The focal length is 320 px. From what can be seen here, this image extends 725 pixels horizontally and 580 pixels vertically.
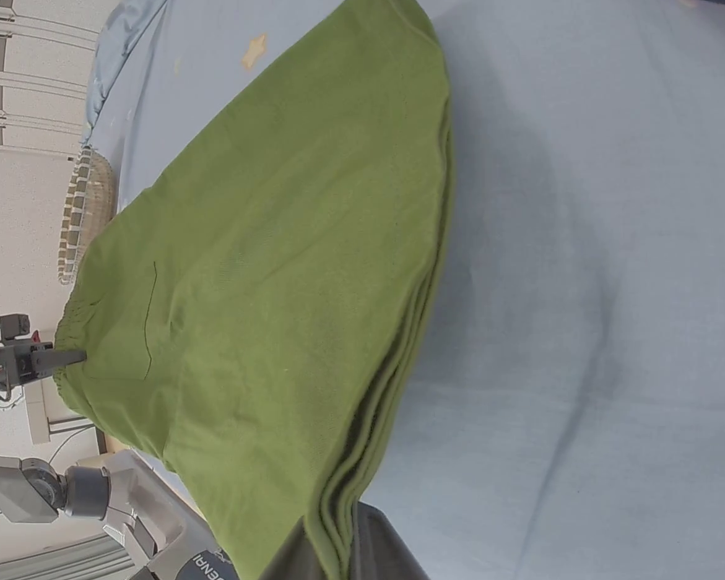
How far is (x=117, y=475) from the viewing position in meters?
0.356

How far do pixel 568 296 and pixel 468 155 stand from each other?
70 millimetres

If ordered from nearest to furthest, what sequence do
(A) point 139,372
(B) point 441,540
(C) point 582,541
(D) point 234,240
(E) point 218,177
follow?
(C) point 582,541, (B) point 441,540, (D) point 234,240, (E) point 218,177, (A) point 139,372

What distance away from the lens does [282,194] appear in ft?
0.597

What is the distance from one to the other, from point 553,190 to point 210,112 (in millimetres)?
301

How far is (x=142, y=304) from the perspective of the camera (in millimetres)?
288

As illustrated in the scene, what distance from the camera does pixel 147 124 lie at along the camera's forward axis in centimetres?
40.1

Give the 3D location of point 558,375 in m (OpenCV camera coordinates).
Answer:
(0.072, 0.029, 0.105)

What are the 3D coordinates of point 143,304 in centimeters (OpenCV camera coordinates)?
(-22.3, 0.8, 28.7)

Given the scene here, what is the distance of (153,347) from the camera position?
0.265m

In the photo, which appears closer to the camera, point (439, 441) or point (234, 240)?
point (439, 441)

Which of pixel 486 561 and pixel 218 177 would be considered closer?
pixel 486 561

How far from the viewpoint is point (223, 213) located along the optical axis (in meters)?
0.221

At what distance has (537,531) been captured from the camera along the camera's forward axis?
9.8cm

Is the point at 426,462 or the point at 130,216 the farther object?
the point at 130,216

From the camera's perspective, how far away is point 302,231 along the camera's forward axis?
0.170 meters

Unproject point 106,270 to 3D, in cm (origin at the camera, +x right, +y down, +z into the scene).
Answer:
(-32.4, -3.7, 34.0)

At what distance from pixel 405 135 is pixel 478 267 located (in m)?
0.066

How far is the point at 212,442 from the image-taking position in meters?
0.187

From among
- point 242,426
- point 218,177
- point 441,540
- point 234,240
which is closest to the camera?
point 441,540

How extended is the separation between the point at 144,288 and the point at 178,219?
9.3cm

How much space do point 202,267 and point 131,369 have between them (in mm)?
170

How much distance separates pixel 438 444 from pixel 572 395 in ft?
0.193
